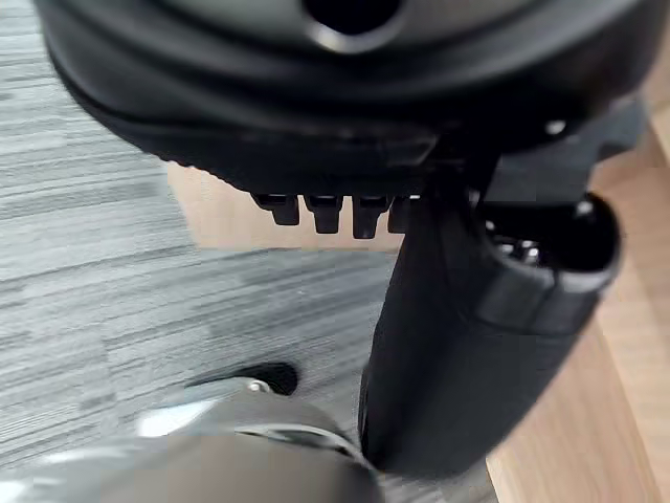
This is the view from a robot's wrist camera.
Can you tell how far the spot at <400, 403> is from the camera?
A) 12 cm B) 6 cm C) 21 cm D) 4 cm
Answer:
B) 6 cm
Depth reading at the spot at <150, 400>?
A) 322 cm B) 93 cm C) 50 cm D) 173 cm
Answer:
C) 50 cm
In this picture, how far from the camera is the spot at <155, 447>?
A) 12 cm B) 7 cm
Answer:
A) 12 cm
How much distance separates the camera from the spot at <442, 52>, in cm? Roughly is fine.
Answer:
4 cm
